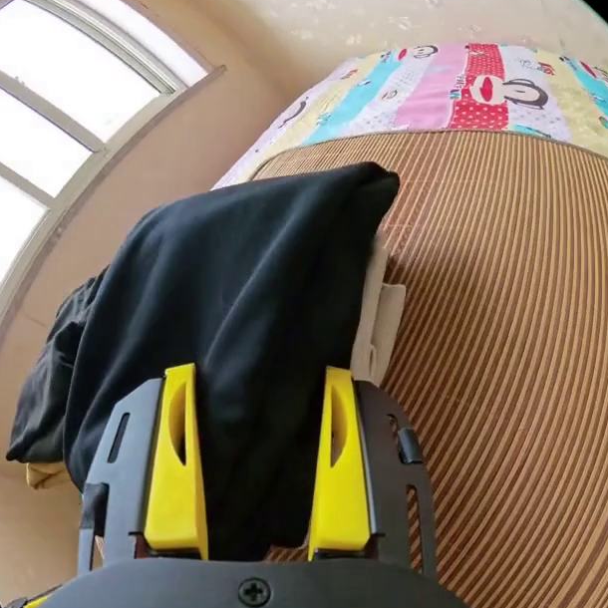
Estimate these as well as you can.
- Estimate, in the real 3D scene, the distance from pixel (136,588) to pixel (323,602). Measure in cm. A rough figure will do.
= 4
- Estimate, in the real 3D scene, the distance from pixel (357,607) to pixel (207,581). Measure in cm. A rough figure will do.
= 3
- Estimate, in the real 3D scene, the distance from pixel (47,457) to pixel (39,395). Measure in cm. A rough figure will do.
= 7
